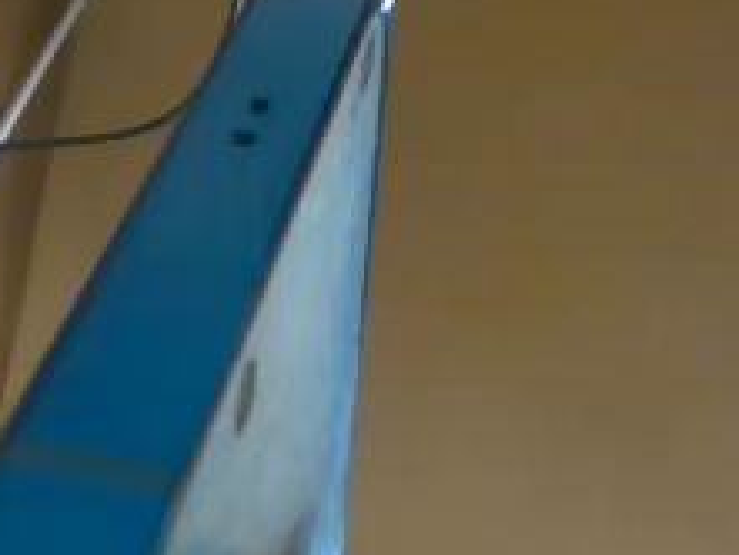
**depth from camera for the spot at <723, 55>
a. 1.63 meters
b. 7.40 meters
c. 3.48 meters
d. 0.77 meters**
d.

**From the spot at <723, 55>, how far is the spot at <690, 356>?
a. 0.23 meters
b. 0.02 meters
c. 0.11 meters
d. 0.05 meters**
a.

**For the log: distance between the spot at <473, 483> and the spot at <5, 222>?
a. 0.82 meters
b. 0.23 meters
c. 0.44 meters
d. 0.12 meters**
c.

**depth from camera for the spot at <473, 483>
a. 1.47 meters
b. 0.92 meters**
b.

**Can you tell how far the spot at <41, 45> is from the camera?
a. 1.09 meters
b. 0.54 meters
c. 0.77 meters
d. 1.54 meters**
c.

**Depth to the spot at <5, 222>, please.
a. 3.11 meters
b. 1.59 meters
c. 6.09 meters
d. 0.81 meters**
d.

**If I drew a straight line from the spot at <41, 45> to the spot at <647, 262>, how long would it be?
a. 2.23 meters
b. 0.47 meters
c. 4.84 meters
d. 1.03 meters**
b.

